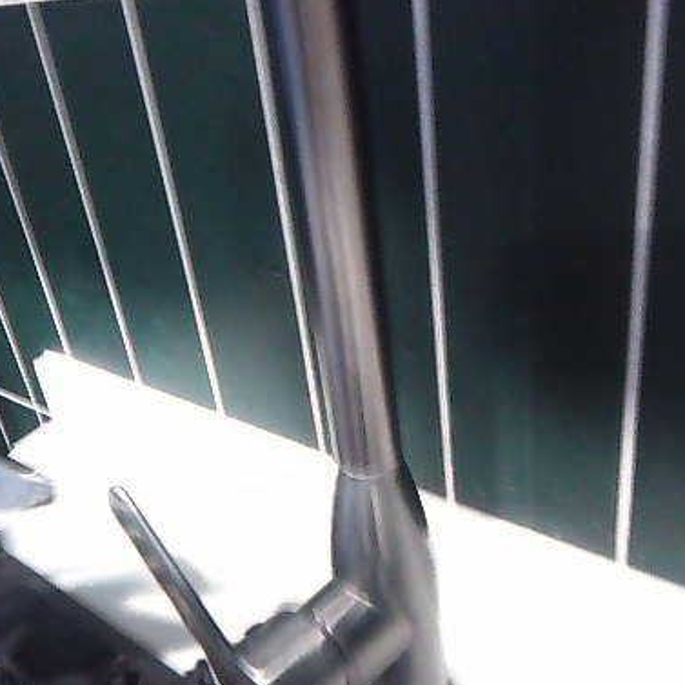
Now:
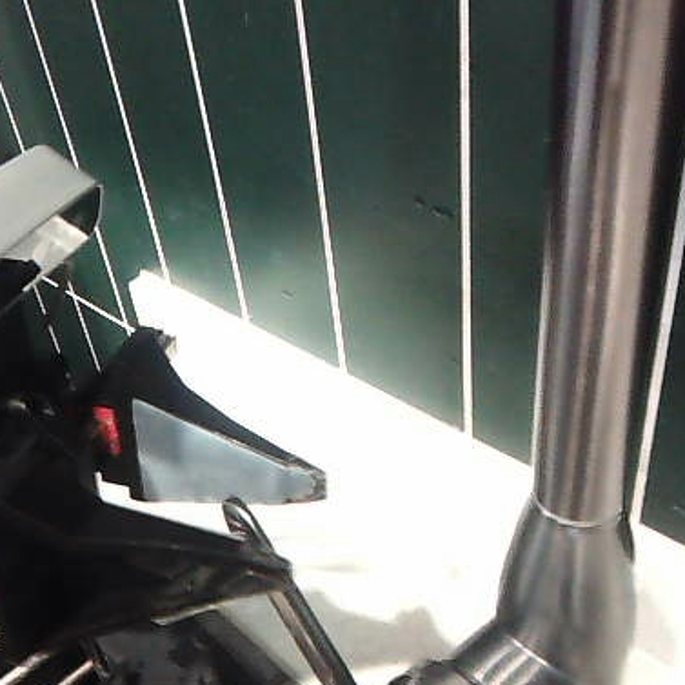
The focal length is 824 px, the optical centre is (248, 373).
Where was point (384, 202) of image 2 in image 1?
[233, 266]
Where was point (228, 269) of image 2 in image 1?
[119, 340]
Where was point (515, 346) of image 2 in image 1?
hidden
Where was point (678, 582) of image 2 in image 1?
[487, 549]
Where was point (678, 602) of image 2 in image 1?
[489, 566]
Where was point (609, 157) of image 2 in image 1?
[330, 198]
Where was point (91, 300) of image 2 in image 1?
[3, 388]
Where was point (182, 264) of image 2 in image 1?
[81, 341]
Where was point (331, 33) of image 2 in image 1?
[178, 138]
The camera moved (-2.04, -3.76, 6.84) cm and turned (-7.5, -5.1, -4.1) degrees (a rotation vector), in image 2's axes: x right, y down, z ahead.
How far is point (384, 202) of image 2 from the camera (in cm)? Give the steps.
Match in image 1: (233, 266)
Lens distortion: small
Without the rotation = (233, 266) rotated by (7.5, 5.1, 4.1) degrees = (319, 155)
Disparity in x = 319 - 384 = -65 px
Pixels from centre = 319 - 248 = 71 px
Depth = (focal length * move right - pixels from centre * move ahead) / disparity = (824 * (-2.04) - 71 * 6.84) / (-65) = (-1680.96 - 485.64) / (-65) = -2166.6 / (-65) = 33.3 cm
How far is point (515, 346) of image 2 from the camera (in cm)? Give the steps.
Match in image 1: hidden, so can't triangulate
Depth by eye ≈ 32.1 cm
